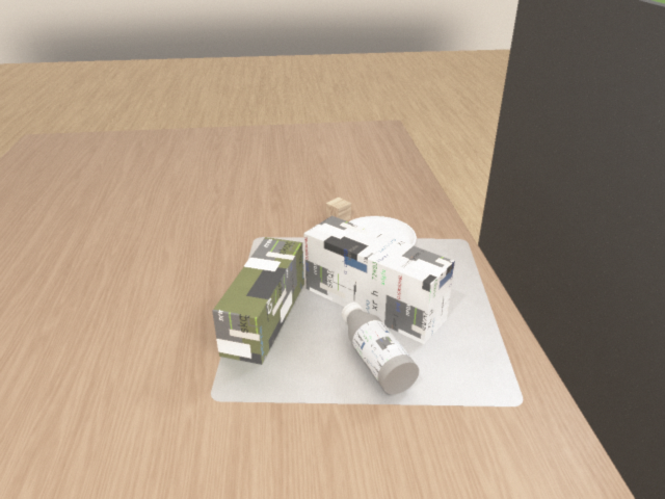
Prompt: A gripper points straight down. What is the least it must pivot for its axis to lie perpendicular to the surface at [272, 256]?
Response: 0 degrees

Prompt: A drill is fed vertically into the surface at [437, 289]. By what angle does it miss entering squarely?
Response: 90 degrees

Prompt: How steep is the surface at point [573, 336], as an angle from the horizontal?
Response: 90 degrees

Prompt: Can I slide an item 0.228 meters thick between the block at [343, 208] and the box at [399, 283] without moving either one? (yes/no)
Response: no

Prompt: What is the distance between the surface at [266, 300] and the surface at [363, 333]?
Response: 0.133 meters

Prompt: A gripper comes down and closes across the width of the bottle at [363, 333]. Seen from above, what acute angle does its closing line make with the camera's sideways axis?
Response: 24 degrees

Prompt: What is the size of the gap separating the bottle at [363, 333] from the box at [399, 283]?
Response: 0.014 meters

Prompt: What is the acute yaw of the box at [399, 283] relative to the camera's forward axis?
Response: 52 degrees

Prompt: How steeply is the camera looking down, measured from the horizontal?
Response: 33 degrees

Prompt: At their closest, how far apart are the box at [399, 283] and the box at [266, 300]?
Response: 0.006 meters

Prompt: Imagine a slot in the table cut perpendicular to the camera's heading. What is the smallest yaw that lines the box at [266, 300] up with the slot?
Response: 75 degrees

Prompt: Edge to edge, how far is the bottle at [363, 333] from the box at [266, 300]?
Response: 0.084 meters

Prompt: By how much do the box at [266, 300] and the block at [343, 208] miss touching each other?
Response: 0.201 meters

